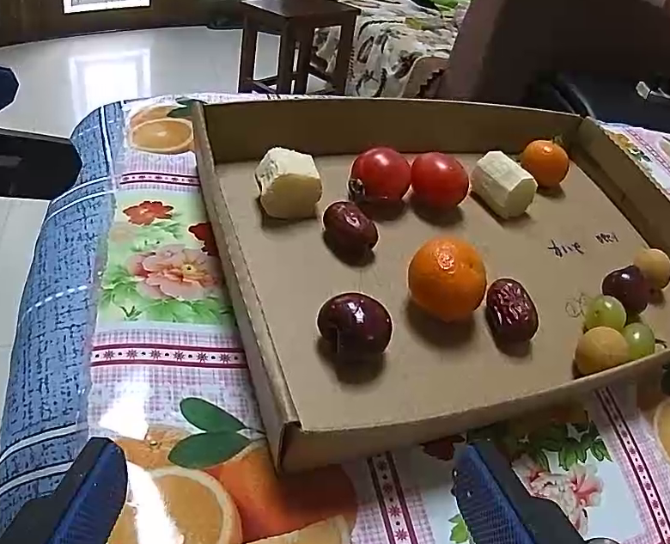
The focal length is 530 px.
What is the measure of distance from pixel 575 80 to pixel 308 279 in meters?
1.393

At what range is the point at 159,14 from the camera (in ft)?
8.930

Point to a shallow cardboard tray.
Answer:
(290,400)

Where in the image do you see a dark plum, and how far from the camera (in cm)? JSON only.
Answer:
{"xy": [355, 323], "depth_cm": 20.1}

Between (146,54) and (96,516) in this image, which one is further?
(146,54)

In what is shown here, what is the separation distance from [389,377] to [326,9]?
1.823m

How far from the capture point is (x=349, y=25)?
1.795 meters

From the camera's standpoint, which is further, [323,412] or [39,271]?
[39,271]

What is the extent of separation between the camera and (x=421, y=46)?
168.8cm

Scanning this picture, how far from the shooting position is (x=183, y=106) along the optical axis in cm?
34.6

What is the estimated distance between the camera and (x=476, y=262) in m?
0.224

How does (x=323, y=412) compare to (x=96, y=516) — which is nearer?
(x=96, y=516)

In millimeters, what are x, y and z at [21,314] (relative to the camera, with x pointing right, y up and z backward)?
(-145, -18, -215)

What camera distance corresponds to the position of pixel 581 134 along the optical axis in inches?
14.89

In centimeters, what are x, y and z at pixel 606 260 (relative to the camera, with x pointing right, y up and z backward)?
(16.9, 0.9, -30.0)

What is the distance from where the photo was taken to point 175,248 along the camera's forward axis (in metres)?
0.243

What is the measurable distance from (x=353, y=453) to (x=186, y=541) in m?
0.063

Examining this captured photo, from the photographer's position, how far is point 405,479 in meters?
0.182

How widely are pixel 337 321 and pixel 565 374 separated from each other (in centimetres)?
11.4
